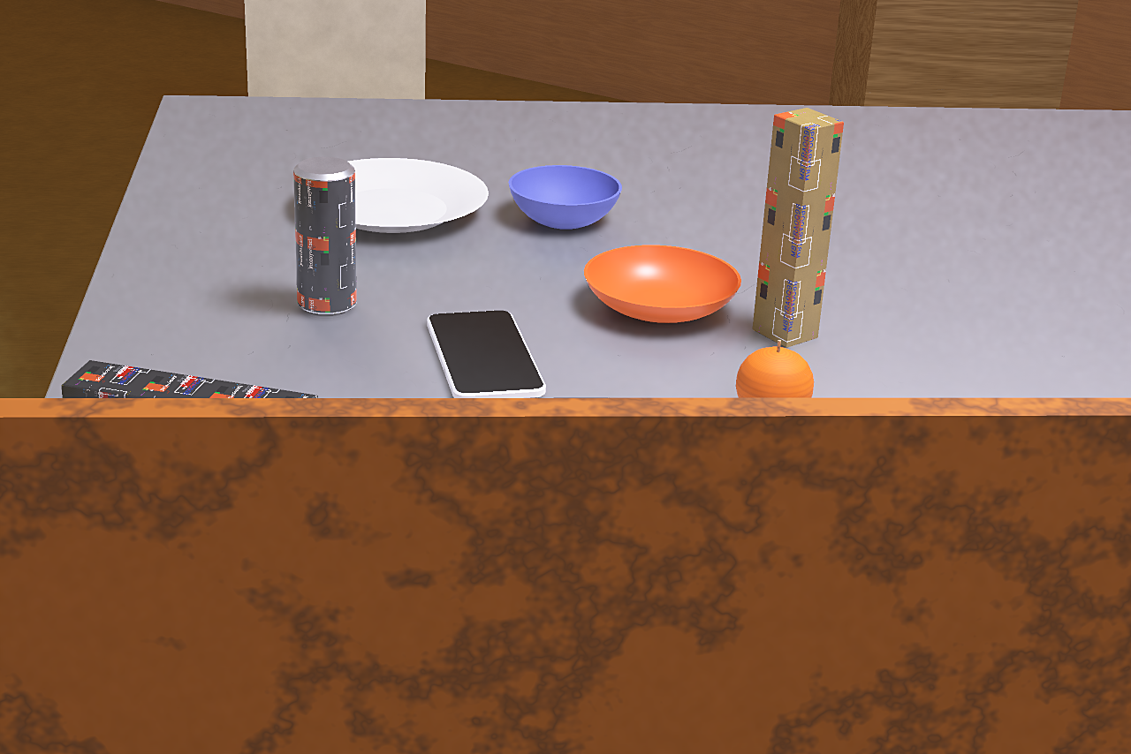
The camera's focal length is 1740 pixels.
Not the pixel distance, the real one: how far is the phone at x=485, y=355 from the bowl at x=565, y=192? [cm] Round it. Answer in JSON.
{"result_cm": 39}
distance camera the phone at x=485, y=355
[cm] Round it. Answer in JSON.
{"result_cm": 147}
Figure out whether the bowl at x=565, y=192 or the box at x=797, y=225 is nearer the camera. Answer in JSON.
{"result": "box"}
